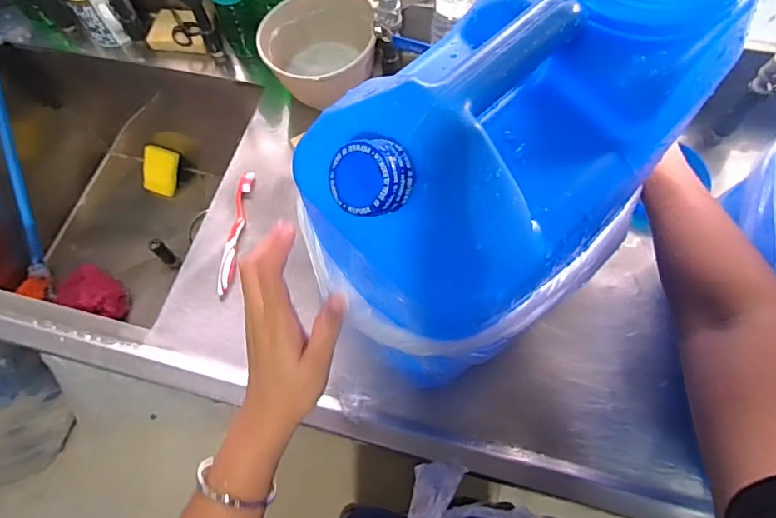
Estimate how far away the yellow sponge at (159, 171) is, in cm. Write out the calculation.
Edge pixels: (161, 146), (161, 196)
Physical size: about 11.2 cm
Size in the image = 196 - 146 = 50 px
Focal length: about 480 px
Depth = focal length * physical size / size in the image = 480 * 11.2 / 50 = 107.5 cm
